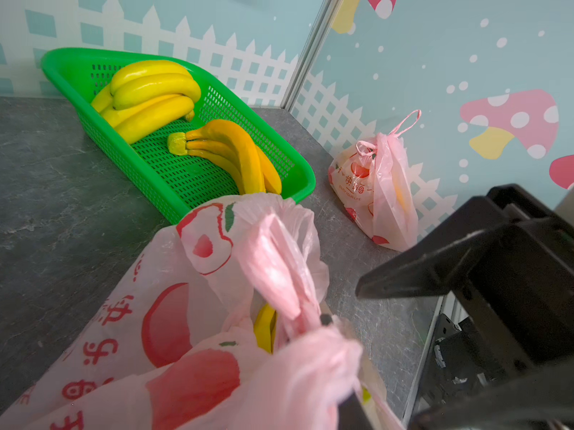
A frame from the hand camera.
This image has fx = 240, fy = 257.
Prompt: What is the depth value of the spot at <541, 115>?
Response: About 45.3 centimetres

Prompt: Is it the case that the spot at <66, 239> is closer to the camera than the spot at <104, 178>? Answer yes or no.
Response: Yes

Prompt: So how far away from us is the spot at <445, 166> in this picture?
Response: About 60.1 centimetres

